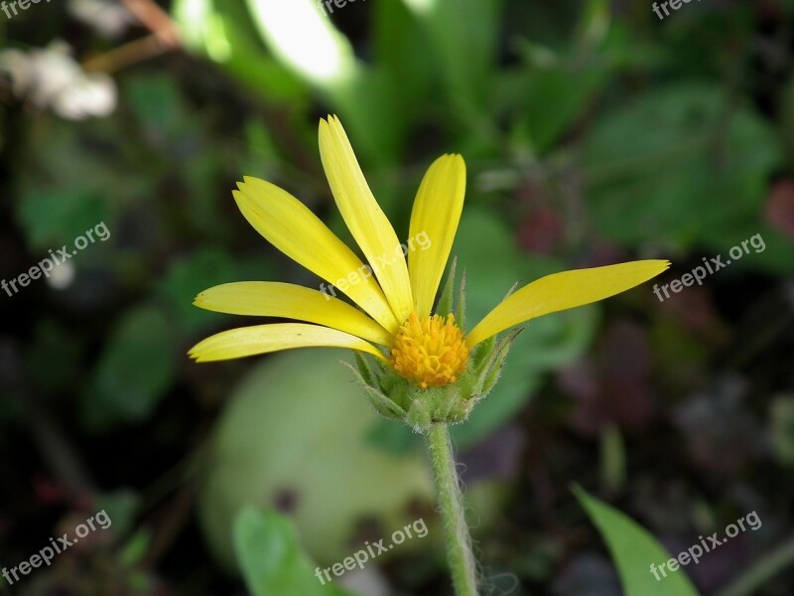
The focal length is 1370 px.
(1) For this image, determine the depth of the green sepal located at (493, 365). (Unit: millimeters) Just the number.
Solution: 156
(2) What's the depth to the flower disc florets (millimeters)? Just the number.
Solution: 155
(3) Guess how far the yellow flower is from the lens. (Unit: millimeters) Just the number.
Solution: 163
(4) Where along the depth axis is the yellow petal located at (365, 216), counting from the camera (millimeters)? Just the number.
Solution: 161
